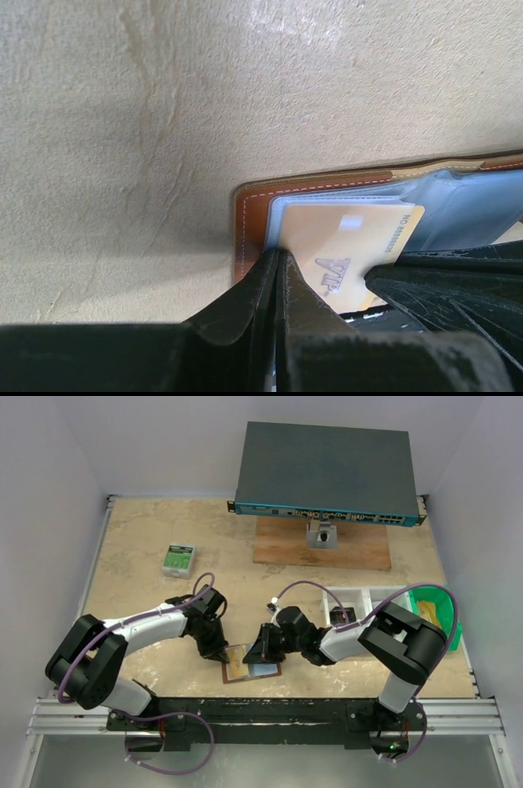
**left or right for the gold credit card near x=346, y=240**
right

